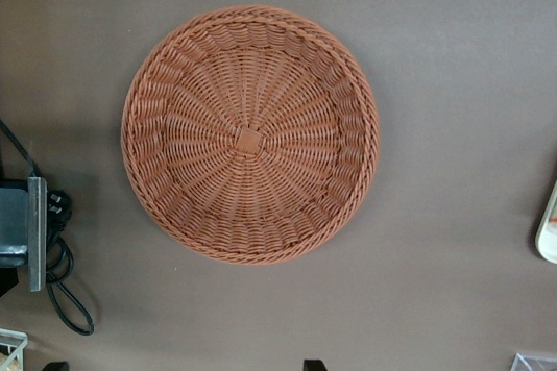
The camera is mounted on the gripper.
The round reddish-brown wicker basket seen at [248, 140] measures 11.4 in across.
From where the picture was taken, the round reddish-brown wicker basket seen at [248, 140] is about 19.7 in away.
